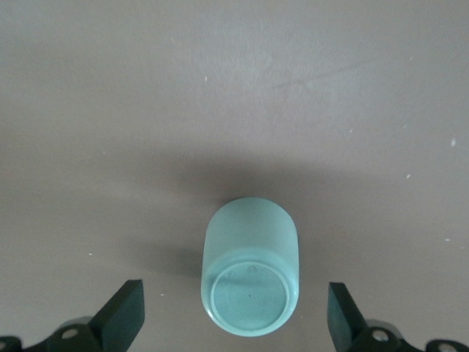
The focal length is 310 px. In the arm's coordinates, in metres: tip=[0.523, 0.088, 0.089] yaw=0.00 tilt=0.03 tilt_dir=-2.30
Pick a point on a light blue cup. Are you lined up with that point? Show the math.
Light blue cup: pixel (251, 249)
Where the gripper would land: (240, 280)
Error right in the image ≈ 0.007 m
Error up in the image ≈ 0.017 m
Image right, in the arm's axes = (cos(yaw), sin(yaw)) = (cos(0.00), sin(0.00)) = (1.000, 0.000)
Image up, in the arm's axes = (-sin(yaw), cos(yaw)) = (0.000, 1.000)
Move = error right × image right + error up × image up = 0.007 × (1.000, 0.000) + 0.017 × (0.000, 1.000) = (0.007, 0.017) m
Target = tip + move = (0.523, 0.088) + (0.007, 0.017) = (0.530, 0.105) m
Length of the move = √(0.007² + 0.017²) = 0.018 m
Lined up (within 0.02 m)? 0.018 < 0.02, so yes
